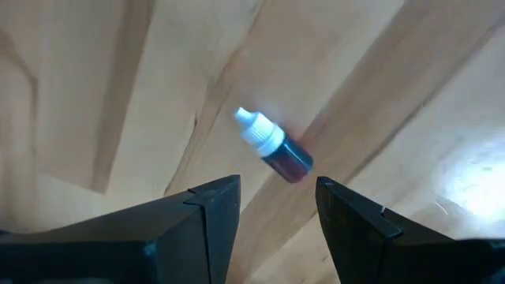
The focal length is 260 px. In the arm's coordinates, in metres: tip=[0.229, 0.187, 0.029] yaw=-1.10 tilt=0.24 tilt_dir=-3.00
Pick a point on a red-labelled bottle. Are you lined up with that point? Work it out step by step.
Red-labelled bottle: at (279, 151)
Where the gripper would land: (281, 159)
Offset right in the image ≈ -0.001 m
Offset up in the image ≈ 0.005 m
Image right, in the arm's axes = (cos(yaw), sin(yaw)) = (cos(-1.10), sin(-1.10)) = (0.454, -0.891)
Image up, in the arm's axes = (-sin(yaw), cos(yaw)) = (0.891, 0.454)
Move = offset right * image right + offset up * image up = -0.001 * (0.454, -0.891) + 0.005 * (0.891, 0.454) = (0.004, 0.003) m
New position = tip + move = (0.229, 0.187) + (0.004, 0.003) = (0.233, 0.190) m
Length of the move = sqrt(0.004^2 + 0.003^2) = 0.005 m
Lined up (within 0.02 m)? 0.005 < 0.02, so yes
